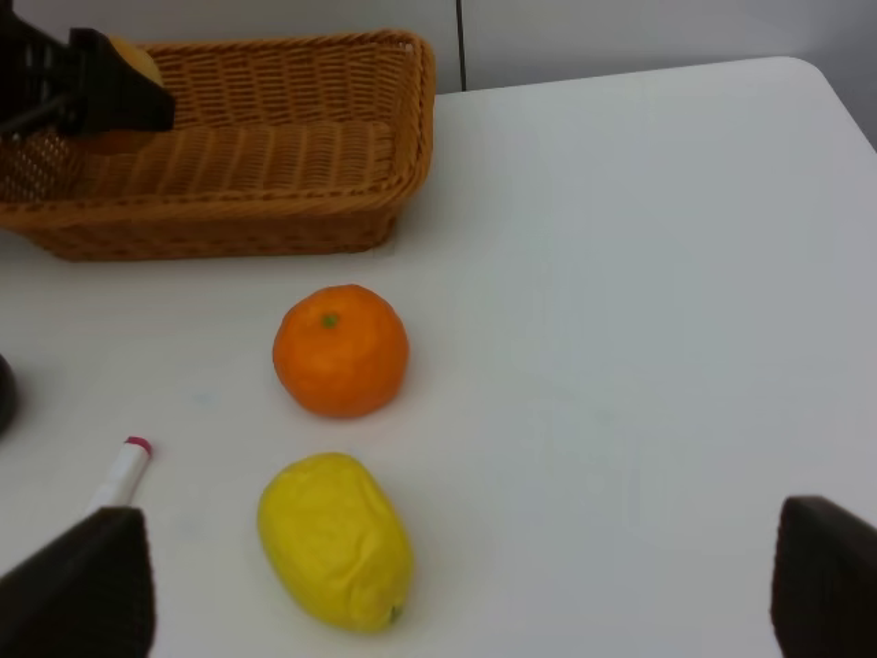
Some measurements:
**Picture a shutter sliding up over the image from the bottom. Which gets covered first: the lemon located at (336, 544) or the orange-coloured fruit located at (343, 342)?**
the lemon

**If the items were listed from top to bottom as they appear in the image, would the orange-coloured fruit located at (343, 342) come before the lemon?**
yes

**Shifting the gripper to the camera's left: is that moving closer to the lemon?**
yes

